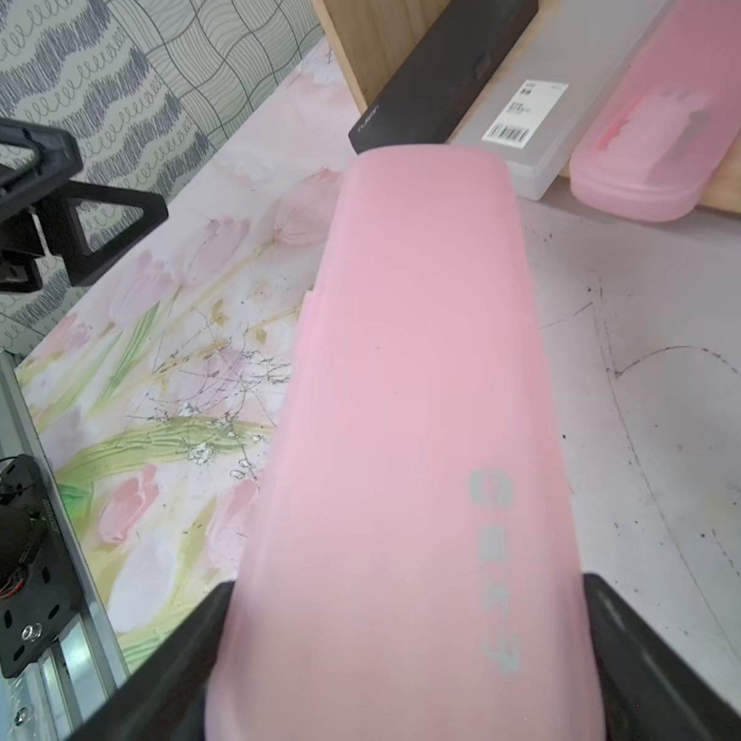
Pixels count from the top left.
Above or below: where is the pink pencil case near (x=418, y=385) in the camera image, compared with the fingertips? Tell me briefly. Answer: The pink pencil case near (x=418, y=385) appears above the fingertips in the camera image.
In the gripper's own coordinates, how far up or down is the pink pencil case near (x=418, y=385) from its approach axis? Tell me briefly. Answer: Shift 1.3 inches up.
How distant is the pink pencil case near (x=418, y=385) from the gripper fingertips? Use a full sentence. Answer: Distance from the claw tips to the pink pencil case near (x=418, y=385) is estimated at 1.9 inches.
